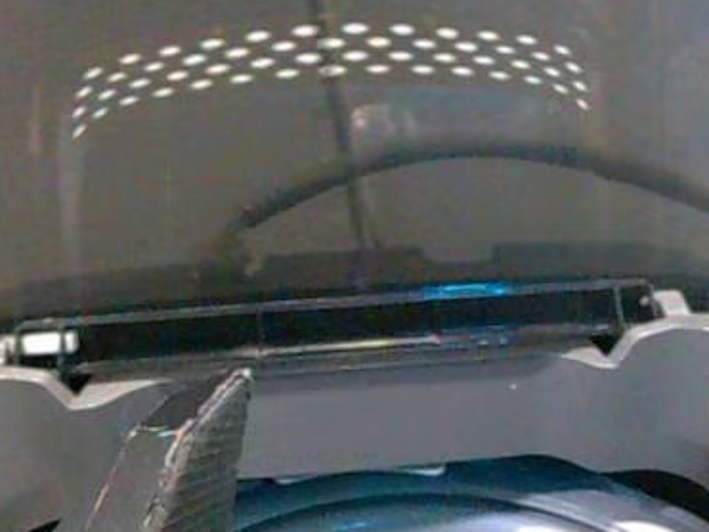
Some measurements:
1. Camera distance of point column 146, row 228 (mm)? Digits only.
414
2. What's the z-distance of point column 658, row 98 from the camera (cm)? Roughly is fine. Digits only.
40
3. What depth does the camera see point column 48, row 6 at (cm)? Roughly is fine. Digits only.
37
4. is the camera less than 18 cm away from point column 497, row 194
no
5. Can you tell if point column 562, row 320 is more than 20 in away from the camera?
no
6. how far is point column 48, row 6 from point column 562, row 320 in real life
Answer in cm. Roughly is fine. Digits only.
30
